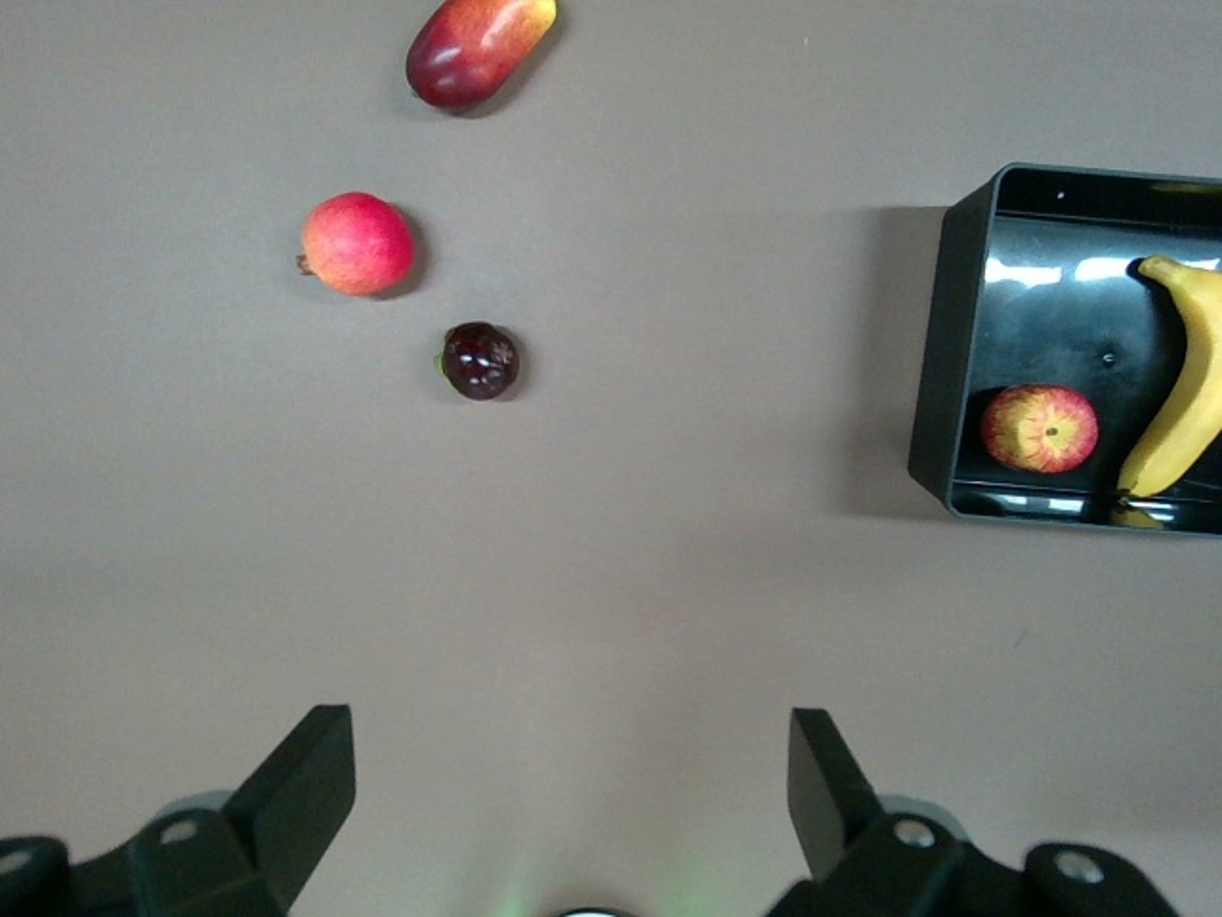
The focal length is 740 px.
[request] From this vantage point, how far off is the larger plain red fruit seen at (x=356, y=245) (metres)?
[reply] 0.535 m.
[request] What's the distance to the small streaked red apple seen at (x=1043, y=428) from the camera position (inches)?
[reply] 21.6 in.
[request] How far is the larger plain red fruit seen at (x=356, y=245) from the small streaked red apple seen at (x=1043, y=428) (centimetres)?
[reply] 52.4 cm.
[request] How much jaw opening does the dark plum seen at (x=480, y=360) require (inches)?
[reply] 2.5 in.
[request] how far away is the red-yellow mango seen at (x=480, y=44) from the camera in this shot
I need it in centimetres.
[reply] 52.3 cm.
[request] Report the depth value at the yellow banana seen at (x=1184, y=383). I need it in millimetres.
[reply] 587 mm.
